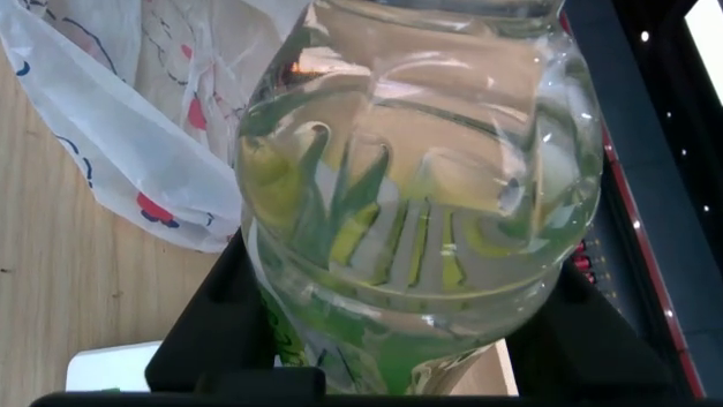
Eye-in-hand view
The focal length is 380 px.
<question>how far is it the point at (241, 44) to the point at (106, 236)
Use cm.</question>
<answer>I get 24.1 cm.</answer>
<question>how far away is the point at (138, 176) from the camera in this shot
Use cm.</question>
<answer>It's about 19.3 cm away.</answer>
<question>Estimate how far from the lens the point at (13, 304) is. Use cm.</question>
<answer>Approximately 15.4 cm.</answer>
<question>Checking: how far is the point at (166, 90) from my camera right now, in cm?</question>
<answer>The point at (166, 90) sits about 26.4 cm away.</answer>
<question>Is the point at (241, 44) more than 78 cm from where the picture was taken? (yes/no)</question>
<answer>No</answer>
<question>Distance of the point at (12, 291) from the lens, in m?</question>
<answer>0.155 m or so.</answer>
